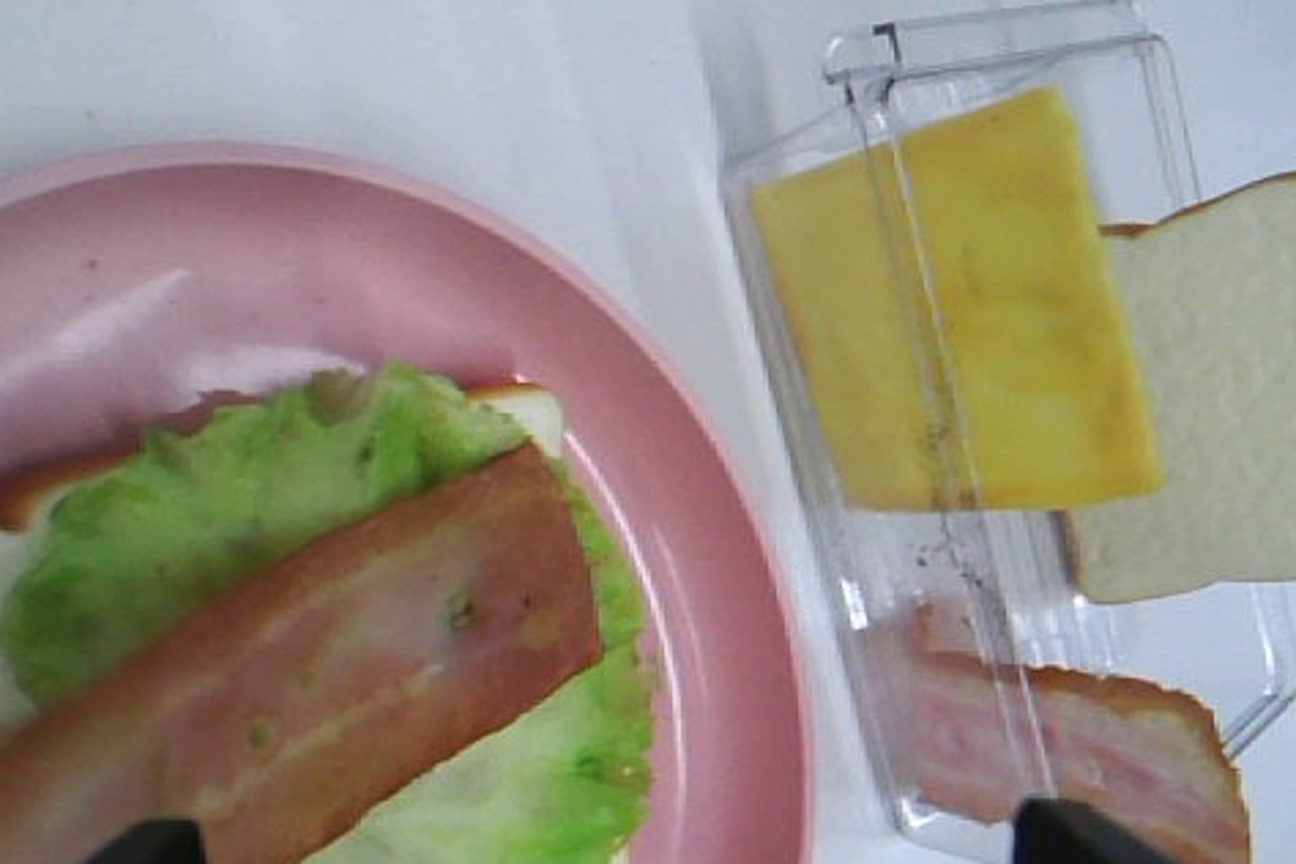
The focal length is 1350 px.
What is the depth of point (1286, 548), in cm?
35.2
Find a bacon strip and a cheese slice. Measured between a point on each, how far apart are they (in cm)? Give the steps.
Bacon strip: at (307, 693), depth ~ 20.1 cm
Cheese slice: at (1040, 425), depth ~ 27.3 cm
Offset in the image plane ~ 14.0 cm
Depth offset = 27.3 - 20.1 = 7.2 cm
Distance = sqrt(offset in the image plane**2 + depth offset**2) = sqrt(14.0**2 + 7.2**2) = 15.7 cm
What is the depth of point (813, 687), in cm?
32.9
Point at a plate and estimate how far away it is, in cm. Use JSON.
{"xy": [64, 307], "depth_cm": 20.4}
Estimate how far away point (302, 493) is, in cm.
20.8
